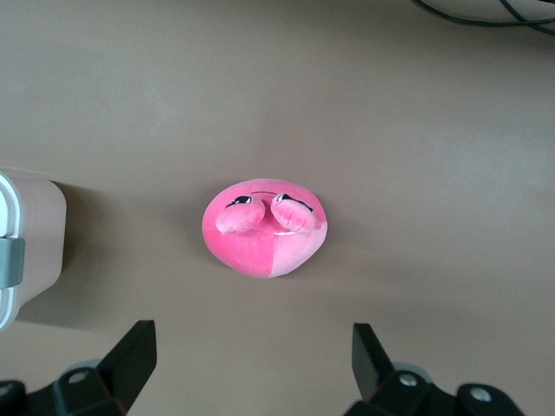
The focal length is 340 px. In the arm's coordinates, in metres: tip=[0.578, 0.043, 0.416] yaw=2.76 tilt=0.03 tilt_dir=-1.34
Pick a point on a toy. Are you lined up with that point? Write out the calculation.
Toy: pixel (264, 226)
Where the gripper would land: (272, 238)
Gap right in the image ≈ -0.009 m
Gap up in the image ≈ 0.016 m
Image right, in the arm's axes = (cos(yaw), sin(yaw)) = (cos(2.76), sin(2.76)) = (-0.928, 0.372)
Image up, in the arm's axes = (-sin(yaw), cos(yaw)) = (-0.372, -0.928)
Move = gap right × image right + gap up × image up = -0.009 × (-0.928, 0.372) + 0.016 × (-0.372, -0.928) = (0.002, -0.018) m
New position = tip + move = (0.578, 0.043) + (0.002, -0.018) = (0.580, 0.025) m
Distance to move = √(0.002² + (-0.018)²) = 0.018 m
Lined up (within 0.02 m)? 0.018 < 0.02, so yes
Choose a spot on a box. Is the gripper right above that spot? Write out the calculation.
Box: pixel (22, 251)
Where the gripper would land: (272, 238)
Gap right in the image ≈ -0.329 m
Gap up in the image ≈ -0.017 m
Image right, in the arm's axes = (cos(yaw), sin(yaw)) = (cos(2.76), sin(2.76)) = (-0.928, 0.372)
Image up, in the arm's axes = (-sin(yaw), cos(yaw)) = (-0.372, -0.928)
Move = gap right × image right + gap up × image up = -0.329 × (-0.928, 0.372) + (-0.017) × (-0.372, -0.928) = (0.312, -0.107) m
New position = tip + move = (0.578, 0.043) + (0.312, -0.107) = (0.890, -0.064) m
Distance to move = √(0.312² + (-0.107)²) = 0.330 m
Lined up (within 0.02 m)? 0.330 ≥ 0.02, so no
